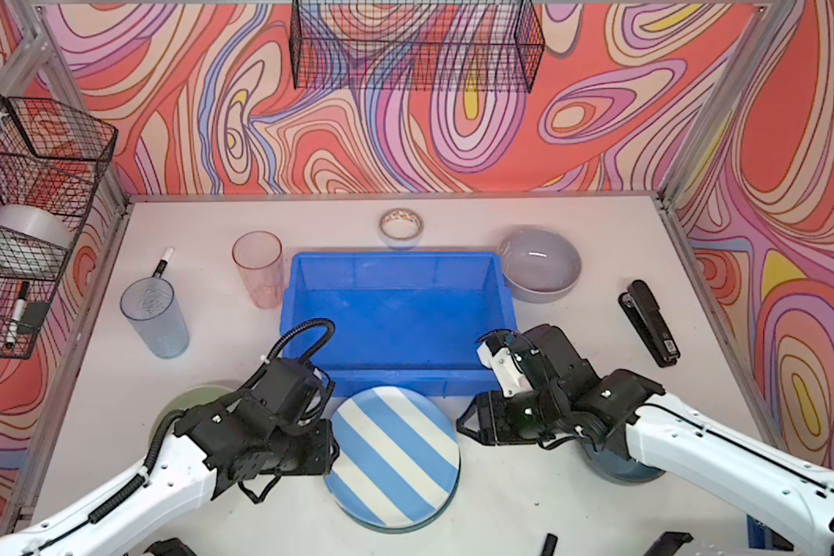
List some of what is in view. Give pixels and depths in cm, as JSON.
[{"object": "black stapler", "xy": [639, 303], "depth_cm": 101.1}, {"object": "grey purple bowl", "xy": [546, 264], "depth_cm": 110.0}, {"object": "white tape roll", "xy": [27, 241], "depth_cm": 71.1}, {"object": "pink translucent cup", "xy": [258, 255], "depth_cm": 97.0}, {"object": "clear grey plastic cup", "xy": [149, 305], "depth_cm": 97.9}]
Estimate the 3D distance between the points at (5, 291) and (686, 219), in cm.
127.0
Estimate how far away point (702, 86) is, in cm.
110.1
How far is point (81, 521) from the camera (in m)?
0.461
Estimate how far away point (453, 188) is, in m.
1.280
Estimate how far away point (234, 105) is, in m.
1.115
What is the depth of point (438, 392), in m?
0.944
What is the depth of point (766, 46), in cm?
99.4
